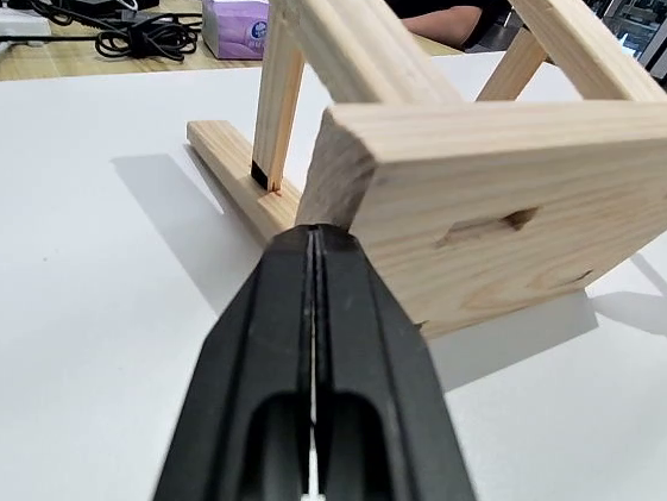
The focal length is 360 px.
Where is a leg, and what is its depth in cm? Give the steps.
Pixel: (524, 55)
Endpoints: (500, 63), (528, 81)
Span in pixels = √((528 - 500)² + (81 - 63)²) = 33 px
True span ≈ 2.1 cm
Distance = focal length × true span / span in pixels = 360 × 2.1 / 33 = 22.9 cm
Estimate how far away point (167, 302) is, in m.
0.198
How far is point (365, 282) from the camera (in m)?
0.069
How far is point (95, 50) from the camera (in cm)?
47.5
